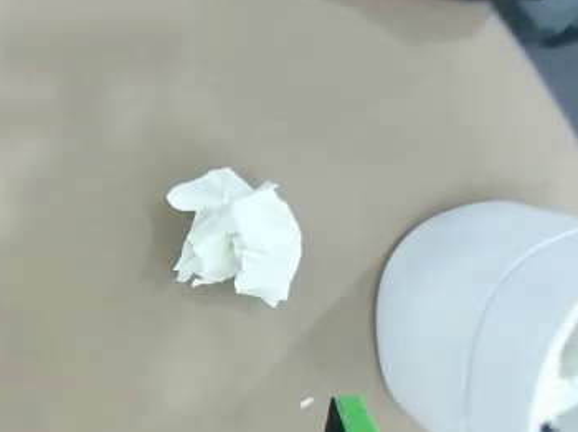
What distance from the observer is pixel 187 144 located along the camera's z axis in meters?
0.281

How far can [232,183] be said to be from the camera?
0.284 meters

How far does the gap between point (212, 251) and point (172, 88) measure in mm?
79

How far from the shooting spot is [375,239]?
0.322 metres

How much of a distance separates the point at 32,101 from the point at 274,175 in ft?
0.401

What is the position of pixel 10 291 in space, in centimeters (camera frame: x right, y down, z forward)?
(-13.2, 3.4, 26.2)

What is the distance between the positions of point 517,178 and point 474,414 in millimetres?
163

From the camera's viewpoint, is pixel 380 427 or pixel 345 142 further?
pixel 380 427

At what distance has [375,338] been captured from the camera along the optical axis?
0.332 m

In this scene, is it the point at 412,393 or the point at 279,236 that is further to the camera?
the point at 412,393

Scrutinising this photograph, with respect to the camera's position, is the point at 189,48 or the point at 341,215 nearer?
the point at 189,48

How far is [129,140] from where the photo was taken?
27.2 cm

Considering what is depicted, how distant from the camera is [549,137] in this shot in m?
0.355

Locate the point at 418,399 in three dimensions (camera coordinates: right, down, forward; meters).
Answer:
(0.069, 0.093, 0.296)

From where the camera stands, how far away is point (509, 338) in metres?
0.224

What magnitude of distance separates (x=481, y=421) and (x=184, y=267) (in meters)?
0.153

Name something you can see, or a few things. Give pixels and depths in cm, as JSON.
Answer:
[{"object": "white bin", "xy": [487, 338], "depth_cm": 23.7}, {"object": "crumpled paper ball", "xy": [240, 238], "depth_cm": 27.0}]

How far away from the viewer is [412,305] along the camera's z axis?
0.295m
